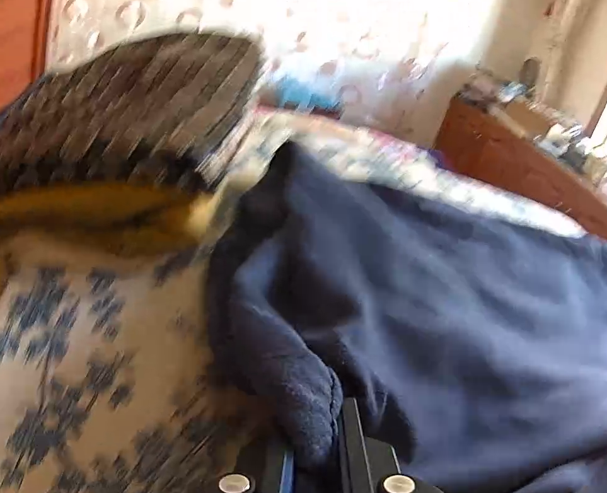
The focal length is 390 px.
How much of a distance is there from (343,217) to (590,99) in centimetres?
221.8

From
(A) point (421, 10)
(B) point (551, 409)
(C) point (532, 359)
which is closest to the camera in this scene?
(B) point (551, 409)

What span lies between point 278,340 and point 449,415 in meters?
0.104

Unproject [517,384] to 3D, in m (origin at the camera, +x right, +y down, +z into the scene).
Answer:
(0.124, 0.076, 0.191)

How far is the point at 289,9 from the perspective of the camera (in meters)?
1.767

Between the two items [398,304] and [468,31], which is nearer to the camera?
[398,304]

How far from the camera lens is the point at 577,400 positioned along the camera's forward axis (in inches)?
7.43

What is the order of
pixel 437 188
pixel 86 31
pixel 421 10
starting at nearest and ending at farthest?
pixel 437 188, pixel 86 31, pixel 421 10

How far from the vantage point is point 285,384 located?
0.108 m

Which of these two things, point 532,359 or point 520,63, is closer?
point 532,359

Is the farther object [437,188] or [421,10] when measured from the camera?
[421,10]

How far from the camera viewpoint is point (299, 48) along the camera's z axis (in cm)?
190.9

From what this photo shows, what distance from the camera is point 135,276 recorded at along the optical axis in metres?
0.193

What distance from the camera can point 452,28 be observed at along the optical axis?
1.898 metres

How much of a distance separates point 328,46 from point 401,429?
2128mm

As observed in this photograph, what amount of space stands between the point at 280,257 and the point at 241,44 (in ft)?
0.829

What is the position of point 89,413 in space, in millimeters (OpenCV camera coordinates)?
(-84, 60, 125)

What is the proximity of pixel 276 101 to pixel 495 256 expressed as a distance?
1.908 m

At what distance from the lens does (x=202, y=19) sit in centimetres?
170.7

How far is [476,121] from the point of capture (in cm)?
197.2

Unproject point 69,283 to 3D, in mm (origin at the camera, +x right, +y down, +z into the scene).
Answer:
(-121, 14, 176)

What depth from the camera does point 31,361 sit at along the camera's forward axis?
13.4 cm

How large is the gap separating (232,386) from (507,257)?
0.266m
